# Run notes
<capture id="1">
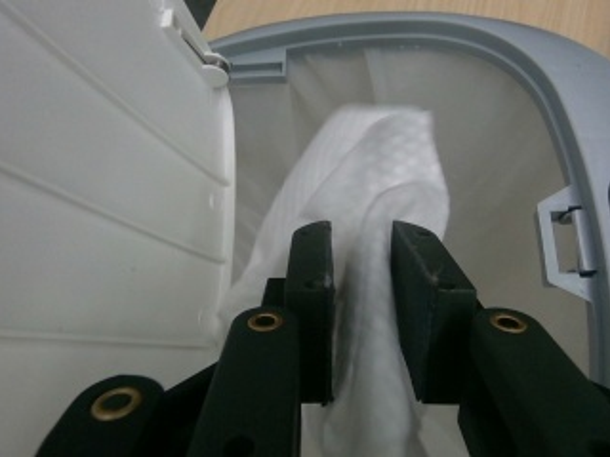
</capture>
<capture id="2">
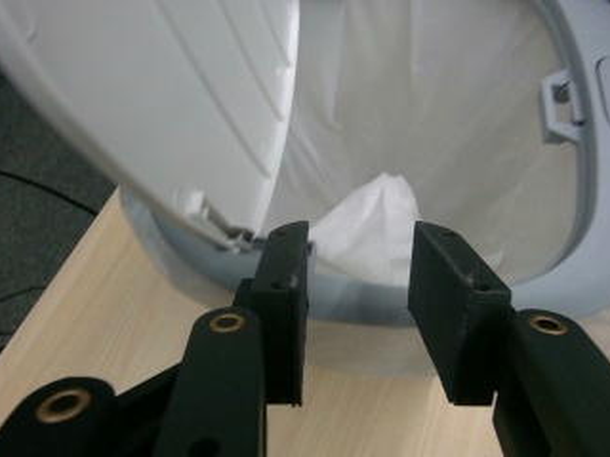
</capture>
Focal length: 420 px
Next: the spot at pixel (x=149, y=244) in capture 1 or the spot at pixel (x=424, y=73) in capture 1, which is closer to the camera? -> The spot at pixel (x=149, y=244) in capture 1.
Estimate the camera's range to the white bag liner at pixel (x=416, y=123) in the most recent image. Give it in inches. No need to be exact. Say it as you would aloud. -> Ten inches.
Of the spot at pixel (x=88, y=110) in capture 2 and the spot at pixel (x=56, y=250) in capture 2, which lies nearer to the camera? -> The spot at pixel (x=88, y=110) in capture 2.
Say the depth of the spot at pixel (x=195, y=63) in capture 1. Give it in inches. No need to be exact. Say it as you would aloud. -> Six inches.
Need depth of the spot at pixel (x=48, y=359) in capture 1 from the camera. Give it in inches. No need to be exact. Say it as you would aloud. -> Four inches.
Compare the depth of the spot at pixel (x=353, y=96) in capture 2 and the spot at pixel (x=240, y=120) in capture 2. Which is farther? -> The spot at pixel (x=353, y=96) in capture 2.
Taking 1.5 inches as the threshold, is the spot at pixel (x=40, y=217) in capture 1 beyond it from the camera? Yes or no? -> Yes.
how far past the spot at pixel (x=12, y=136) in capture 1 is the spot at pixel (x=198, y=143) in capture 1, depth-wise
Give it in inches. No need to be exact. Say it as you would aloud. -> Three inches.
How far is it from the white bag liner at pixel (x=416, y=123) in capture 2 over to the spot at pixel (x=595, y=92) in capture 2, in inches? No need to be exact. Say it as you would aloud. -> Four inches.
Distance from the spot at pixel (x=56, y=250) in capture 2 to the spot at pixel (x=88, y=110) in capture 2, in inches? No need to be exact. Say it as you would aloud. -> Fifty-one inches.
